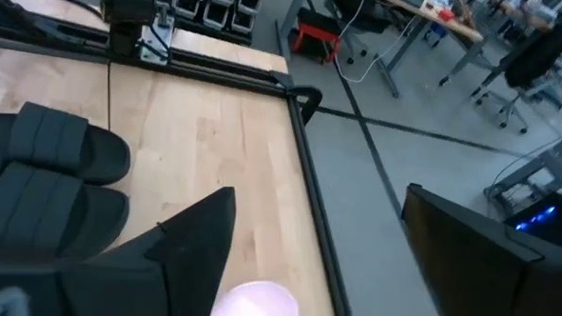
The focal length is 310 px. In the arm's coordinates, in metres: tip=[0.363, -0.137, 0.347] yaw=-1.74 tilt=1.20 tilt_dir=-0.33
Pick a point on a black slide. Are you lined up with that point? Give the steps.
Black slide: at (53, 217)
Where the gripper would land, going straight down: below the picture
Gap right in the picture ≈ -0.166 m
Gap up in the picture ≈ 0.110 m
Picture right, in the arm's axes = (cos(yaw), sin(yaw)) = (cos(-1.74), sin(-1.74)) = (-0.168, -0.986)
Picture up, in the arm's axes = (-sin(yaw), cos(yaw)) = (0.986, -0.168)
Move = gap right * picture right + gap up * picture up = -0.166 * (-0.168, -0.986) + 0.110 * (0.986, -0.168) = (0.136, 0.145) m
Target = tip + move = (0.363, -0.137) + (0.136, 0.145) = (0.499, 0.008) m
Distance to move = sqrt(0.136^2 + 0.145^2) = 0.199 m
Lined up (within 0.02 m)? 0.199 >= 0.02, so no
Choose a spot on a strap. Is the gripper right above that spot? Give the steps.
Strap: at (49, 130)
Where the gripper would land, going straight down: below the picture
Gap right in the picture ≈ -0.211 m
Gap up in the picture ≈ 0.198 m
Picture right, in the arm's axes = (cos(yaw), sin(yaw)) = (cos(-1.74), sin(-1.74)) = (-0.168, -0.986)
Picture up, in the arm's axes = (-sin(yaw), cos(yaw)) = (0.986, -0.168)
Move = gap right * picture right + gap up * picture up = -0.211 * (-0.168, -0.986) + 0.198 * (0.986, -0.168) = (0.231, 0.175) m
Target = tip + move = (0.363, -0.137) + (0.231, 0.175) = (0.594, 0.038) m
Distance to move = sqrt(0.231^2 + 0.175^2) = 0.290 m
Lined up (within 0.02 m)? 0.290 >= 0.02, so no
